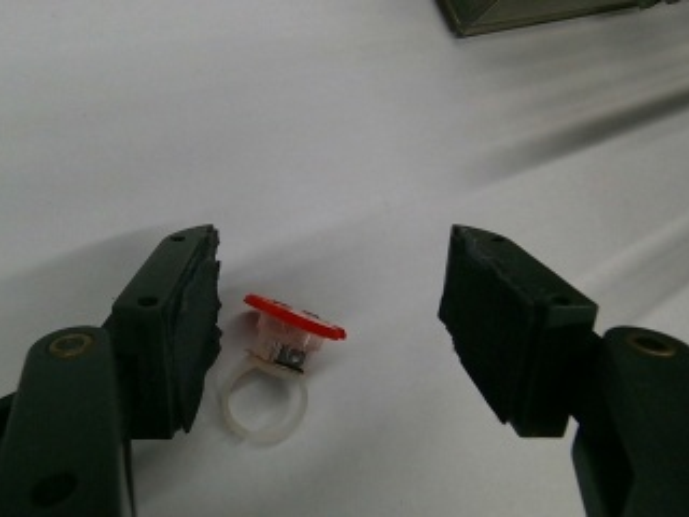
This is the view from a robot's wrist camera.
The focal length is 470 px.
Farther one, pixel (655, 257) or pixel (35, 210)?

Pixel (655, 257)

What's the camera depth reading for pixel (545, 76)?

20.1 cm

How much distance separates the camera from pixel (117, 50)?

11.7 cm

